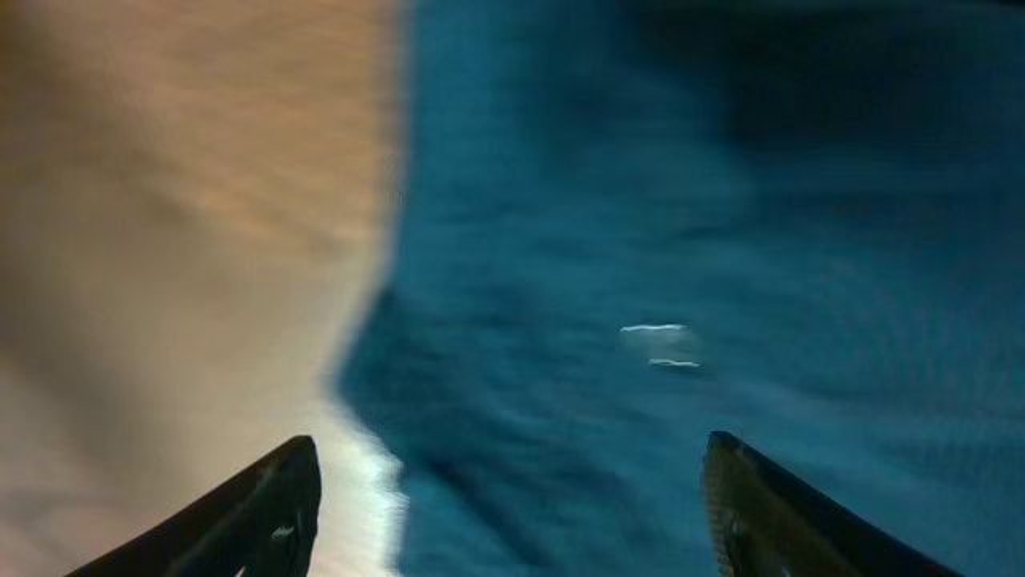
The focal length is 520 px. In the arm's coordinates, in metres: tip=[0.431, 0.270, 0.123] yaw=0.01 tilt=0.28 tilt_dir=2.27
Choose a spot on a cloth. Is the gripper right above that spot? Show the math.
Cloth: pixel (731, 170)
Going straight down, the gripper lands at: (565, 303)
Error right in the picture ~ 0.062 m
Error up in the picture ~ 0.055 m
Picture right, in the arm's axes = (cos(yaw), sin(yaw)) = (cos(0.01), sin(0.01)) = (1.000, 0.010)
Picture up, in the arm's axes = (-sin(yaw), cos(yaw)) = (-0.010, 1.000)
Move = error right * picture right + error up * picture up = 0.062 * (1.000, 0.010) + 0.055 * (-0.010, 1.000) = (0.061, 0.056) m
New position = tip + move = (0.431, 0.270) + (0.061, 0.056) = (0.492, 0.326) m
Distance to move = sqrt(0.061**2 + 0.056**2) = 0.083 m
Lined up (within 0.02 m)? 0.083 >= 0.02, so no
